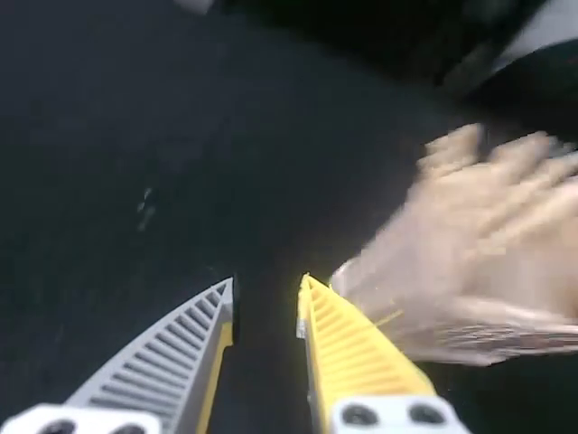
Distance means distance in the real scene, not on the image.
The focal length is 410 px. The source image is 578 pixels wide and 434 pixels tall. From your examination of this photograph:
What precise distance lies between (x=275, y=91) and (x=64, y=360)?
280 millimetres

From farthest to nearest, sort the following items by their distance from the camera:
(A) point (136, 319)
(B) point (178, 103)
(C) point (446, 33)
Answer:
(C) point (446, 33) > (B) point (178, 103) > (A) point (136, 319)

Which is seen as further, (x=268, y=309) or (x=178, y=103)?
(x=178, y=103)

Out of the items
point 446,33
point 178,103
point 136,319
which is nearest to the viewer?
point 136,319

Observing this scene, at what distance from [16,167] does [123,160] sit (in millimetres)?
80

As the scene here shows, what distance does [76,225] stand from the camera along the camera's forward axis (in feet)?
1.02

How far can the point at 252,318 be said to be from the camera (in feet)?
1.00

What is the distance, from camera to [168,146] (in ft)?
1.15

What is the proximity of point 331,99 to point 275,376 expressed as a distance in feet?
0.83

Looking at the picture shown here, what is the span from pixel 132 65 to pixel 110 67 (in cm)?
1.9

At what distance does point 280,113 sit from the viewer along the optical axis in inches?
15.02

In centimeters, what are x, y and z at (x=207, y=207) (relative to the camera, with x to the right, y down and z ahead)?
(-5.8, -0.3, 33.2)

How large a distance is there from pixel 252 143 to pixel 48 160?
0.544ft

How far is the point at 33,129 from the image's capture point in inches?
13.42

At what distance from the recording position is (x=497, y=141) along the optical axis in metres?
0.40

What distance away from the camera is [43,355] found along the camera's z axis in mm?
277

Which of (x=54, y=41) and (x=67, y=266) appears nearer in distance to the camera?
(x=67, y=266)

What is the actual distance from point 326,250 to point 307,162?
0.08m

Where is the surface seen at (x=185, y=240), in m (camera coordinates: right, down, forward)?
(-0.073, 0.023, 0.319)

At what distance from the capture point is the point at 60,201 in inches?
12.53

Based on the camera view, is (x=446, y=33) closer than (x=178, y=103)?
No

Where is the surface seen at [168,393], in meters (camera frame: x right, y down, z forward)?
(-0.022, 0.036, 0.081)

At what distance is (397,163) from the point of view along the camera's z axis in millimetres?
377
